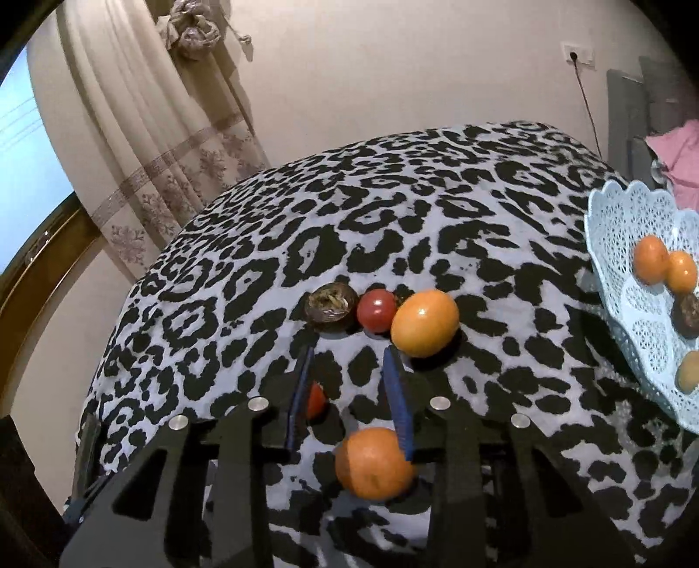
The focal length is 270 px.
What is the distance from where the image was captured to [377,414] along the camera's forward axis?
14.5 cm

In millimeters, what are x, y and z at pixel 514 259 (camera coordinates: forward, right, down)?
(180, 132, -21)

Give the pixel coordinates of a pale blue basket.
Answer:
(621, 227)

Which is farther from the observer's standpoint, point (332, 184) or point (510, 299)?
point (332, 184)

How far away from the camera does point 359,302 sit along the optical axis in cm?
18.5

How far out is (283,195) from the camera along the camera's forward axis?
385 millimetres

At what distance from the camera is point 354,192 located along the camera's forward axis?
1.040ft

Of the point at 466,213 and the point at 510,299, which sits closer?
the point at 510,299

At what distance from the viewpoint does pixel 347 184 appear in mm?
338

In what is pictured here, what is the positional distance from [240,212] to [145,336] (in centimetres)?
24.7

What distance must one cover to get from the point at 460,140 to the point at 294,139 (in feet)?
3.153

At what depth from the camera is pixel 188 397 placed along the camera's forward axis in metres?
0.193

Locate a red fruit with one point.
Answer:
(377,309)

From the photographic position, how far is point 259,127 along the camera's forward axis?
41.82 inches

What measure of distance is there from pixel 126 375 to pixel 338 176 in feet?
1.285

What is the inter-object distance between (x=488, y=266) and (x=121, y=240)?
810mm

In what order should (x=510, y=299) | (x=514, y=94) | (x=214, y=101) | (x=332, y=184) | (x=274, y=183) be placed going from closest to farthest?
1. (x=510, y=299)
2. (x=332, y=184)
3. (x=274, y=183)
4. (x=514, y=94)
5. (x=214, y=101)

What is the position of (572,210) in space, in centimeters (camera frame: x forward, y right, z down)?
(18.7, 22.3, -7.5)

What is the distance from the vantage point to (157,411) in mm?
190
